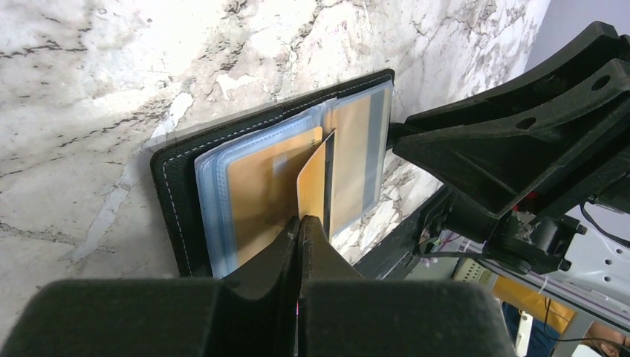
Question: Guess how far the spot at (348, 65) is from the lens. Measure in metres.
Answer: The distance from the camera to the spot at (348, 65) comes out to 0.169 m.

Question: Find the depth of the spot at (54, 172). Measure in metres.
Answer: The distance from the camera to the spot at (54, 172) comes out to 0.086 m.

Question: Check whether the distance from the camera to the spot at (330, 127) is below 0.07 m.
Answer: no

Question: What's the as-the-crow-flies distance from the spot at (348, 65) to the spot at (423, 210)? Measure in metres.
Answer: The distance of the spot at (348, 65) from the spot at (423, 210) is about 0.274 m.

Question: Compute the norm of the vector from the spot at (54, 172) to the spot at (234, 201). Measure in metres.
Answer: The distance from the spot at (54, 172) to the spot at (234, 201) is 0.058 m.

